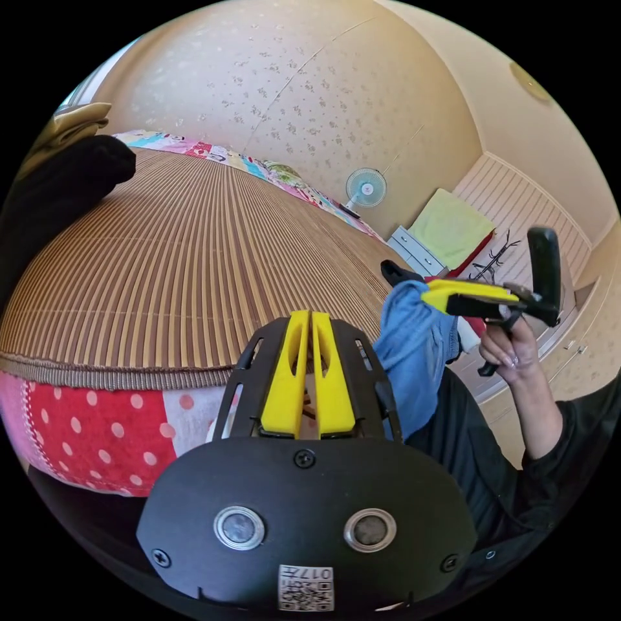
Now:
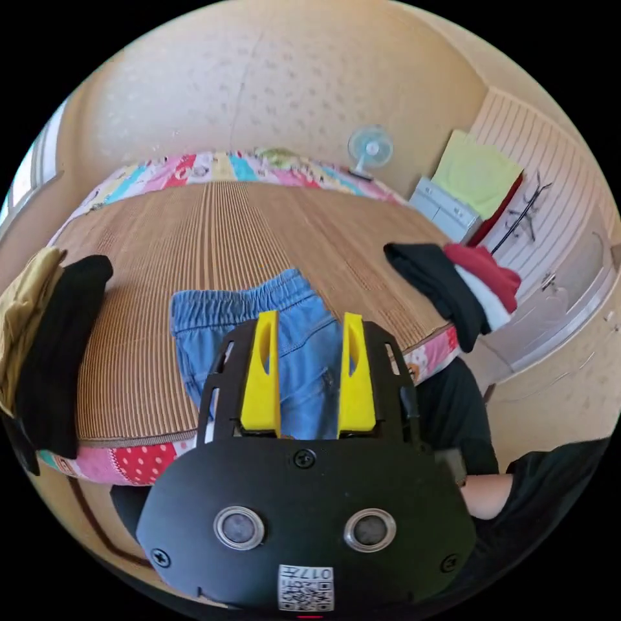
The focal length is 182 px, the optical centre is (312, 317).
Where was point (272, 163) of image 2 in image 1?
[279, 177]
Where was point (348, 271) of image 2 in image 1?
[358, 269]
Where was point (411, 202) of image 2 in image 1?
[389, 244]
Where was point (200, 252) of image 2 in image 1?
[228, 204]
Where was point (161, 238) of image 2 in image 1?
[184, 181]
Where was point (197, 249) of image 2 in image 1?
[224, 200]
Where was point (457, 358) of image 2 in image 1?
[443, 365]
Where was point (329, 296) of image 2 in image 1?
[350, 280]
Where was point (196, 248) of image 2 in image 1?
[223, 200]
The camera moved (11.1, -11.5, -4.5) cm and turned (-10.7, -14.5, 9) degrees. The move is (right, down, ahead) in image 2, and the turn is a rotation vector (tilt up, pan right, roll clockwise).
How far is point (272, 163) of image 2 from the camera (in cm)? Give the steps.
In image 1: (279, 177)
Lens distortion: too large to triangulate
Estimated depth: about 90.7 cm
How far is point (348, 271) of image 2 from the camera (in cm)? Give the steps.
In image 1: (358, 269)
Lens distortion: small
With the camera's turn undone = (358, 269) rotated by (10.7, 14.5, -9) degrees = (405, 211)
Disparity in y = 211 - 271 = -60 px
Pixels from centre = 211 - 317 = -106 px
Depth = (focal length * move down - pixels from centre * move ahead) / disparity = (182 * (-11.5) - (-106) * (-4.5)) / (-60) = (-2093 - 477) / (-60) = -2570 / (-60) = 42.8 cm
